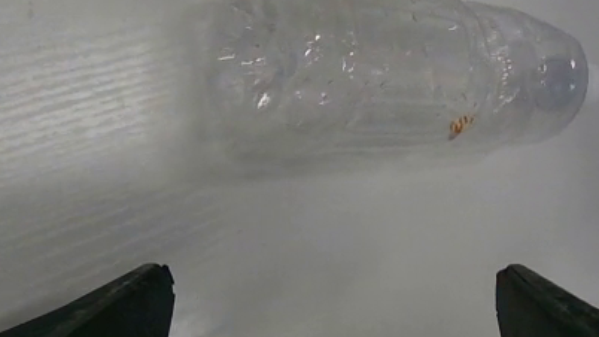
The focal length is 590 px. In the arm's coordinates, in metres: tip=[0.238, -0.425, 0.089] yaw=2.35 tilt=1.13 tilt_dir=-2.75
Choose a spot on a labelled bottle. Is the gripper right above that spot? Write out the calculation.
Labelled bottle: pixel (334, 63)
Where the gripper would land: (208, 275)
Offset right in the image ≈ 0.027 m
Offset up in the image ≈ 0.073 m
Image right, in the arm's axes = (cos(yaw), sin(yaw)) = (cos(2.35), sin(2.35)) = (-0.703, 0.711)
Image up, in the arm's axes = (-sin(yaw), cos(yaw)) = (-0.711, -0.703)
Move = offset right * image right + offset up * image up = 0.027 * (-0.703, 0.711) + 0.073 * (-0.711, -0.703) = (-0.071, -0.032) m
Goal = tip + move = (0.238, -0.425) + (-0.071, -0.032) = (0.167, -0.457) m
Length of the move = sqrt((-0.071)^2 + (-0.032)^2) = 0.078 m
Lined up (within 0.02 m)? 0.078 >= 0.02, so no
